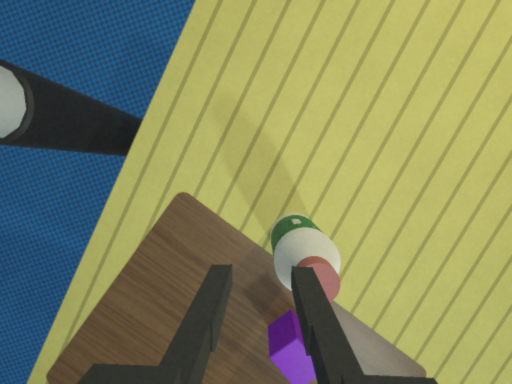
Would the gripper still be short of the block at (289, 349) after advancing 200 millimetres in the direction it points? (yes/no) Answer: no
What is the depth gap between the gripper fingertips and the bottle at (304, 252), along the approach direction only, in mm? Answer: Approx. 58 millimetres.
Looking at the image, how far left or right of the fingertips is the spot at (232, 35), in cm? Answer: Should be 3.4 centimetres left.
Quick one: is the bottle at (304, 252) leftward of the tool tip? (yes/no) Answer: no
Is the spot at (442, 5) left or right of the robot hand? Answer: right
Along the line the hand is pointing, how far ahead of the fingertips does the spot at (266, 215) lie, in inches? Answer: 6.2 inches along the approach axis.
